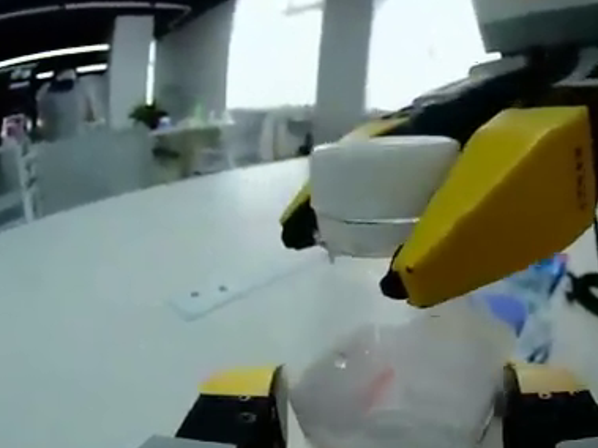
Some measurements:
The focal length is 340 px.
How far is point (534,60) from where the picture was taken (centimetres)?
Around 10.4 cm.
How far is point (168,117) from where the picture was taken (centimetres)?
Around 302.5 cm.
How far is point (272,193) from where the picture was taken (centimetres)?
Around 76.6 cm.
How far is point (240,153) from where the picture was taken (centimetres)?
Around 286.2 cm.
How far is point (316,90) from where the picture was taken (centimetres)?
Around 314.5 cm.
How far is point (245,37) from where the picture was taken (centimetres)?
Around 377.2 cm.
